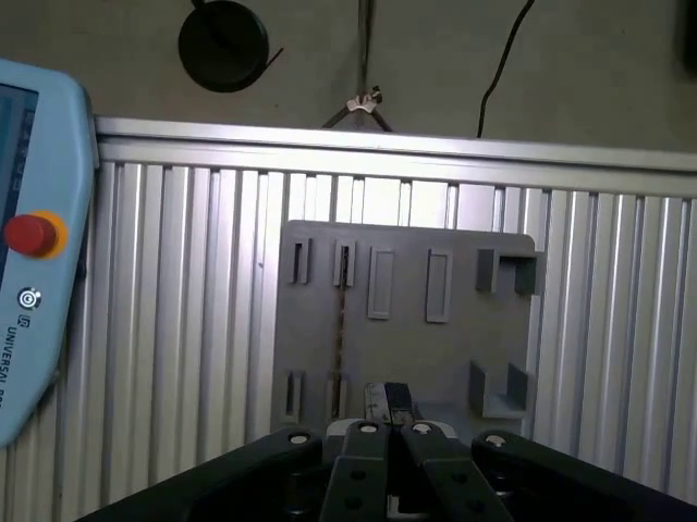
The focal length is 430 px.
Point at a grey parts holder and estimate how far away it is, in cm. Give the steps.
Location: (437, 299)
Edge pixels: (276, 323), (528, 338)
Apparent span = √((528 - 276)² + (338 - 323)²) = 252 px
True span ≈ 20.7 cm
Distance = focal length · true span / apparent span = 430 · 20.7 / 252 = 35.3 cm
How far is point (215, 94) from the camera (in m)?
1.145
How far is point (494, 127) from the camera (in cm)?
114.0
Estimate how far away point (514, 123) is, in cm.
113.9
